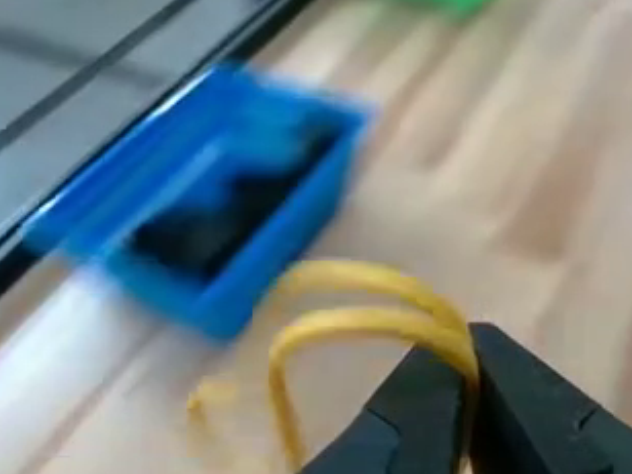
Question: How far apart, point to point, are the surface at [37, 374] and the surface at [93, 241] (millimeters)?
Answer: approx 73 millimeters

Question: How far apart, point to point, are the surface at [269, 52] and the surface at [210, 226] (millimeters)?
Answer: approx 215 millimeters

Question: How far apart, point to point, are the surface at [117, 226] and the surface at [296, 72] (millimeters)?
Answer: approx 196 millimeters

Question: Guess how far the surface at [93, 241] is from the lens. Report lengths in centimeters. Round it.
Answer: Somewhere near 37 centimeters.

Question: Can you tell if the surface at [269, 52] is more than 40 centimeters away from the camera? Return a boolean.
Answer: true

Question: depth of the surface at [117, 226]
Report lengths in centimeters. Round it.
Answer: 38 centimeters, roughly.

